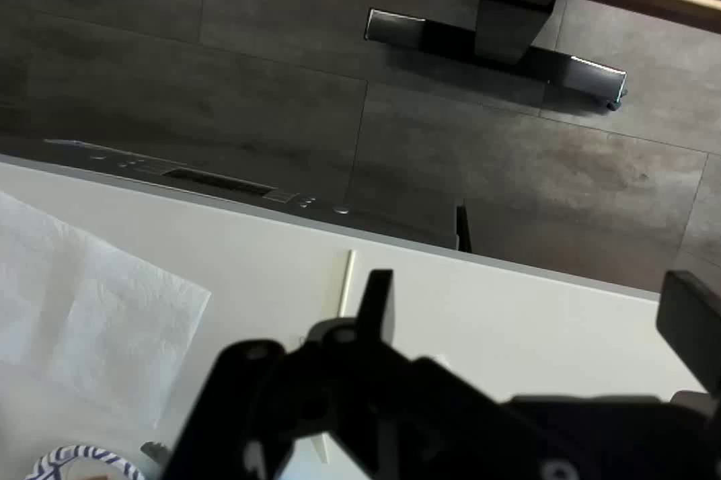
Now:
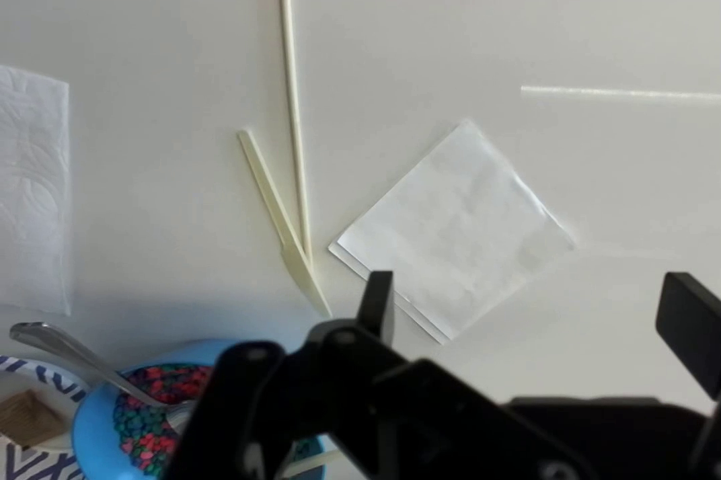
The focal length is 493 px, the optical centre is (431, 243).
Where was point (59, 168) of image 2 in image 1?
[186, 337]
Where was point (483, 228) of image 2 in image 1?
hidden
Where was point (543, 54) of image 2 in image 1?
[491, 327]
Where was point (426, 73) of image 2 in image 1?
[420, 325]
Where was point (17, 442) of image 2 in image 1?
out of view
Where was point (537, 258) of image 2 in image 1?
hidden
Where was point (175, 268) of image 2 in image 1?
hidden
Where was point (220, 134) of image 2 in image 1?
[290, 336]
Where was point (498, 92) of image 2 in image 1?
[461, 343]
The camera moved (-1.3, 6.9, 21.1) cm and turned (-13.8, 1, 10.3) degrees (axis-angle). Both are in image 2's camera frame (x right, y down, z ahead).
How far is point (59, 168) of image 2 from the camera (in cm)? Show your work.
In image 1: (186, 337)
Lens distortion: small
Without the rotation = (186, 337) rotated by (13.8, -1, -10.3) degrees = (192, 260)
Disparity in x = 192 - 59 = 133 px
Pixels from centre = 192 - 431 = -239 px
Depth = (focal length · move right - pixels from centre · move ahead) / disparity = (493 · (-1.3) - (-239) · 21.1) / 133 = (-640.9 - (-5042.9)) / 133 = 4402 / 133 = 33.1 cm
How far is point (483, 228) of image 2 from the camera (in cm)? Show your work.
In image 1: hidden, so can't triangulate
Depth by eye ≈ 35.4 cm
